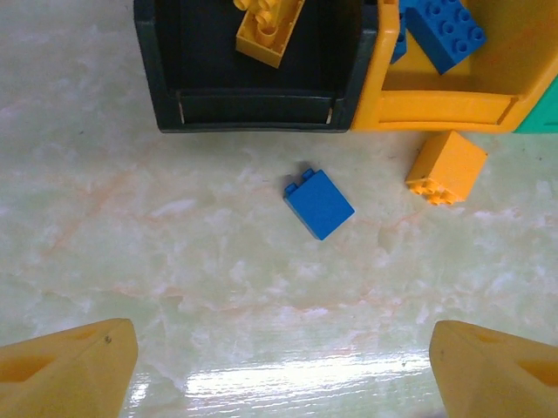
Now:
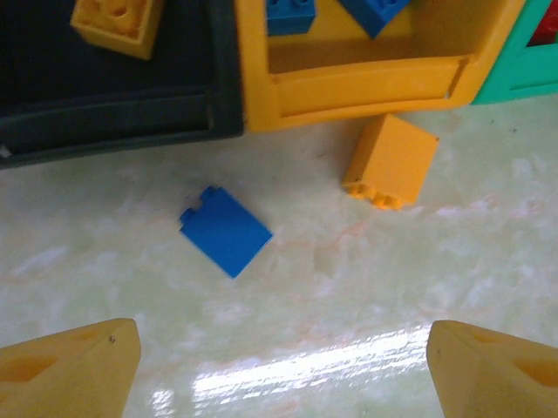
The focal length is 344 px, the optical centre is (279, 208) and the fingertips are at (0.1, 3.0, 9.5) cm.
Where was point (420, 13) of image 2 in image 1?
[481, 61]
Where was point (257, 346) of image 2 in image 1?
[327, 299]
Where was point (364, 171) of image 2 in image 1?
[431, 170]
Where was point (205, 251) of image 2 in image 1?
[302, 217]
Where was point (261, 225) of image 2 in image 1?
[347, 203]
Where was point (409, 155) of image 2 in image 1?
[465, 163]
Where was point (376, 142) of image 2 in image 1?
[442, 150]
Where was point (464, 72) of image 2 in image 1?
[513, 107]
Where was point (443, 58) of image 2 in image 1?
[500, 95]
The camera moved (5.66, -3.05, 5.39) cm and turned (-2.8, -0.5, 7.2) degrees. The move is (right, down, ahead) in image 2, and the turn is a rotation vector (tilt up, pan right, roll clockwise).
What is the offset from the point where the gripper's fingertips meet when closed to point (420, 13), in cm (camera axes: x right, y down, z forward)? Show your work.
Match in image 1: (481, 61)
Lens distortion: small
Without the rotation = (481, 61) rotated by (2.8, 0.5, -7.2) degrees = (468, 15)
Disparity in x = 468 - 420 = 48 px
Pixels from centre = 468 - 279 = 189 px
Depth = (focal length × move right - pixels from centre × move ahead) / disparity = (344 × 5.66 - 189 × 5.39) / 48 = (1947.04 - 1018.71) / 48 = 928.33 / 48 = 19.3 cm
Right of the camera ≈ 8.1 cm
Down from the camera ≈ -11.1 cm
Offset = (right, down, depth) - fingertips = (8.1, -11.1, 19.3) - (0.1, 3.0, 9.5) = (8.0, -14.1, 9.8) cm
Would closing now pinch that exact spot? no
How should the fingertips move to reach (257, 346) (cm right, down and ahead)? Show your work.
Match in image 1: (327, 299)
Lens distortion: small
Without the rotation = (327, 299) rotated by (2.8, 0.5, -7.2) degrees = (339, 275)
Disparity in x = 339 - 257 = 82 px
Pixels from centre = 339 - 279 = 60 px
Depth = (focal length × move right - pixels from centre × move ahead) / disparity = (344 × 5.66 - 60 × 5.39) / 82 = (1947.04 - 323.4) / 82 = 1623.64 / 82 = 19.8 cm
Right of the camera = (x - centre x) × depth / focal length = (257 - 279) × 19.8 / 344 = -1.3 cm
Down from the camera = (y - centre y) × depth / focal length = (346 - 208) × 19.8 / 344 = 7.9 cm
Offset = (right, down, depth) - fingertips = (-1.3, 7.9, 19.8) - (0.1, 3.0, 9.5) = (-1.4, 4.9, 10.3) cm
Would closing now pinch that exact spot? no
